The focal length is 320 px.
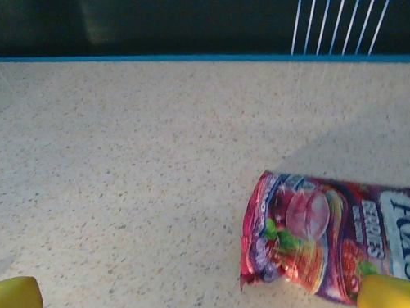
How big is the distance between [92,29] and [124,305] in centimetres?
43.0

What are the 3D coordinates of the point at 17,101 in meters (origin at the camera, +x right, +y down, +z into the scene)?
(-0.266, -0.075, 0.448)

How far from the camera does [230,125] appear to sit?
0.386 m

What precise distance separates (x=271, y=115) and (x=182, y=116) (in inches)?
4.32

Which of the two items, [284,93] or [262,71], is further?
[262,71]

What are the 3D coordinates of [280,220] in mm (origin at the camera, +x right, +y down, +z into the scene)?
(58, 51, 245)

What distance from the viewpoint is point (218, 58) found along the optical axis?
50.5 cm

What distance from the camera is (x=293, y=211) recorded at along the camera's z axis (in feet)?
0.815

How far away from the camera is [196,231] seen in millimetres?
291

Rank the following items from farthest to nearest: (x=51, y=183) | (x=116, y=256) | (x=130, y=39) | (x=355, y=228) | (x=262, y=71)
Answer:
(x=130, y=39)
(x=262, y=71)
(x=51, y=183)
(x=116, y=256)
(x=355, y=228)

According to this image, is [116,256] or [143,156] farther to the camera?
[143,156]

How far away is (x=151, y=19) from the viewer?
0.491 metres

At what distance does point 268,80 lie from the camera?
0.443m

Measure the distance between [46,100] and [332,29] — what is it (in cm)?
41.7

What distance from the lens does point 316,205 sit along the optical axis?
0.823ft

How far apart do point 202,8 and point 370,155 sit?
0.997ft

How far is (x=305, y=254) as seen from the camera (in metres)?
0.222
